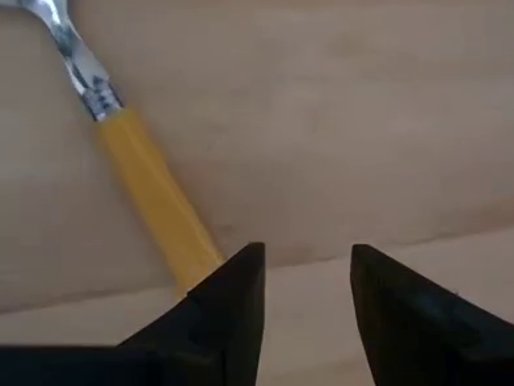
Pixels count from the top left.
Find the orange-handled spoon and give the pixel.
(x=135, y=176)
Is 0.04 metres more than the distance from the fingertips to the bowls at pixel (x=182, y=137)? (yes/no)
Not visible.
